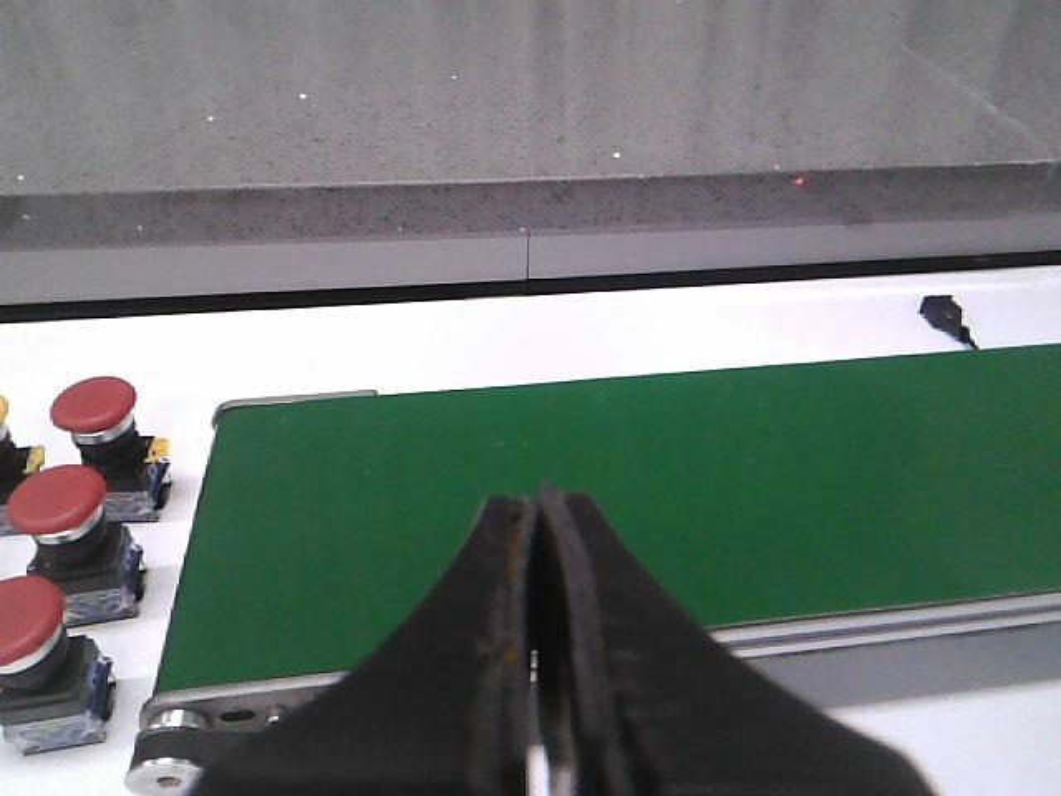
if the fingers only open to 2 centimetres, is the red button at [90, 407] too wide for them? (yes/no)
Yes
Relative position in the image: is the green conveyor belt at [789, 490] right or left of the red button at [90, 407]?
right
